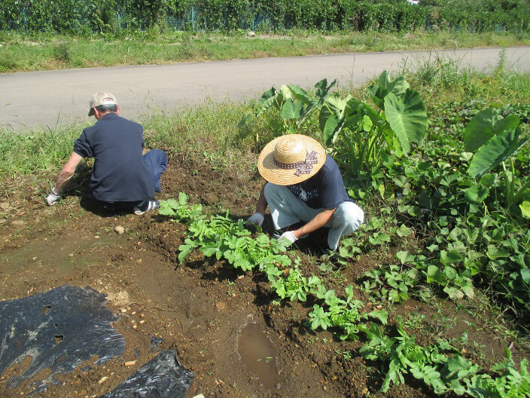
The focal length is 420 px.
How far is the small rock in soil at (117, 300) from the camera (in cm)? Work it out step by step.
Endpoints: (106, 297), (129, 297)
True size ≈ 16.5 cm
Apparent size = 129 - 106 = 23 px
Distance = focal length · true size / apparent size = 420 · 16.5 / 23 = 301.3 cm
